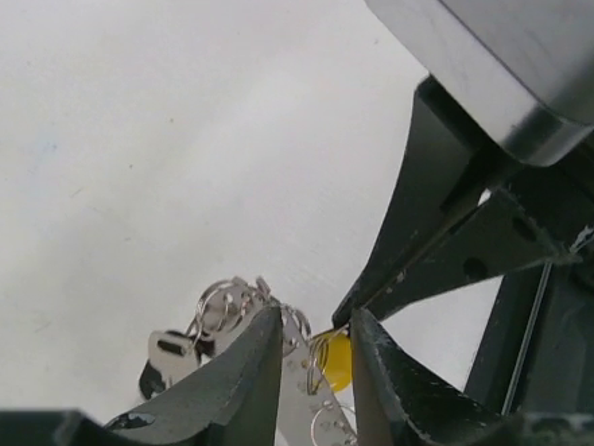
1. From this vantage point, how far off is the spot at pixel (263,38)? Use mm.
Around 444 mm
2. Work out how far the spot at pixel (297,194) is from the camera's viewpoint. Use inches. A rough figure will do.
Around 14 in
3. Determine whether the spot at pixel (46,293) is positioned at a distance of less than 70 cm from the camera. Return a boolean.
True
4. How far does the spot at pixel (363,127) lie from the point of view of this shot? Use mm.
Around 418 mm
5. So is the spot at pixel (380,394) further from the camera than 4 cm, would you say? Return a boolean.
True
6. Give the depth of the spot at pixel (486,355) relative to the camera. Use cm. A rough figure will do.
Around 34 cm
